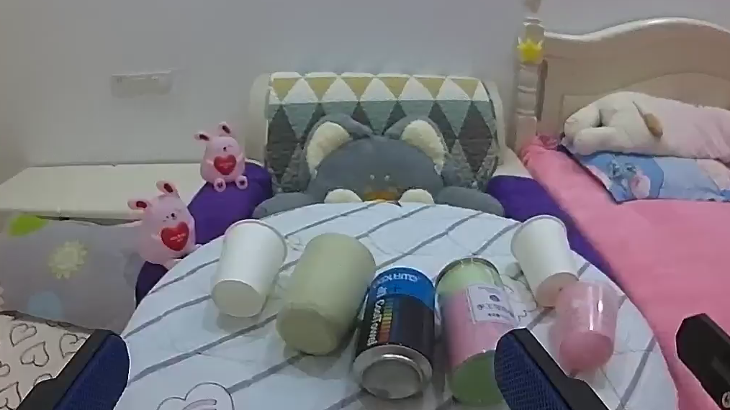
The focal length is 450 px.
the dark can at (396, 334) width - 6.0 centimetres.
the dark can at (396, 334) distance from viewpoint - 32.0 centimetres.
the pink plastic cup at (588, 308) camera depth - 32.8 centimetres.
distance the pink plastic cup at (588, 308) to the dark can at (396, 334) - 18.1 centimetres.
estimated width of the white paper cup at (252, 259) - 5.8 centimetres.
